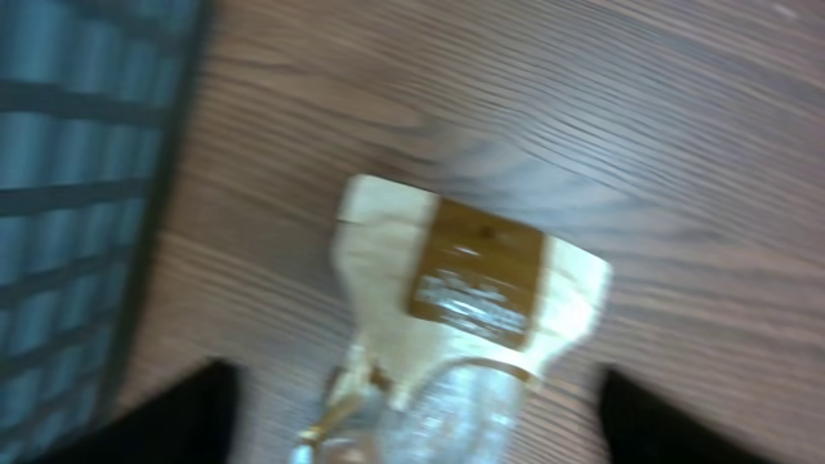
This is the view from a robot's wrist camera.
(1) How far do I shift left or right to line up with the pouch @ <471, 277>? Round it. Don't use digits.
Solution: right one inch
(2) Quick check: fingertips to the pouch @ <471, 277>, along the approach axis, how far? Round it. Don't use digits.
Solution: four inches
